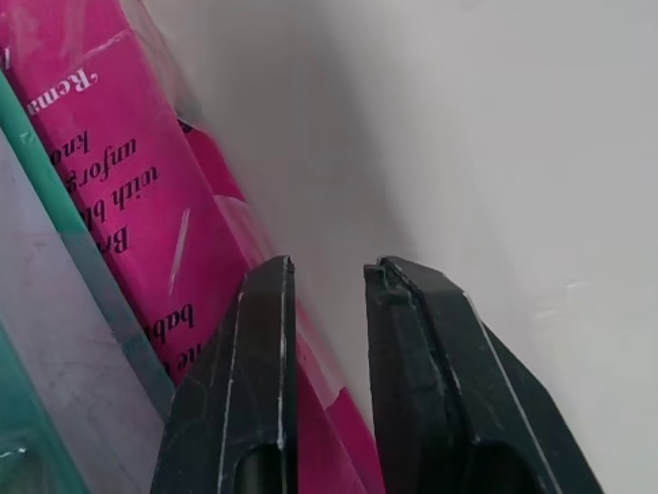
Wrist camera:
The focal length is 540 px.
Say how far the pink book at column 110, row 170 is from the surface at column 132, row 56.
a. 2.4 centimetres
b. 1.1 centimetres
Answer:
a. 2.4 centimetres
Estimate the distance between the camera and the surface at column 103, row 230.
a. 29.4 centimetres
b. 20.7 centimetres
c. 10.2 centimetres
d. 14.5 centimetres
Answer:
c. 10.2 centimetres
depth of the surface at column 429, row 314
a. 7.5 centimetres
b. 3.8 centimetres
Answer:
a. 7.5 centimetres
please estimate depth for the surface at column 95, row 148
a. 5.2 centimetres
b. 40.1 centimetres
c. 20.3 centimetres
d. 10.3 centimetres
Answer:
d. 10.3 centimetres
depth of the surface at column 137, row 339 relative to the surface at column 14, row 433, how much more
a. 4.3 centimetres
b. 2.4 centimetres
c. 7.6 centimetres
Answer:
b. 2.4 centimetres
Report the depth value at the pink book at column 110, row 170.
a. 19.2 centimetres
b. 10.3 centimetres
Answer:
b. 10.3 centimetres
